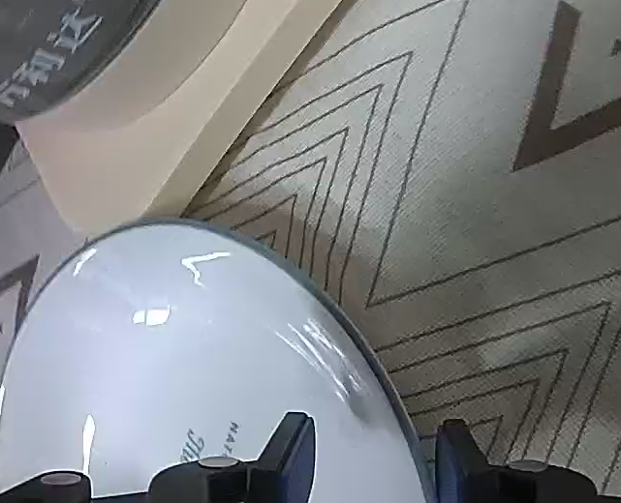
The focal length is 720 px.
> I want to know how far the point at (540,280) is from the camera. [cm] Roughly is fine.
16 centimeters
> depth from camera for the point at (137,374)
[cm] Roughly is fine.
21 centimeters
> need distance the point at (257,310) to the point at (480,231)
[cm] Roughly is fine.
6 centimeters
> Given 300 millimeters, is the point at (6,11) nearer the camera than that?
yes
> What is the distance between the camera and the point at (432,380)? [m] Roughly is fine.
0.17 meters
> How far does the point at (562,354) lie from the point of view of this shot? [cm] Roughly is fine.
15 centimeters
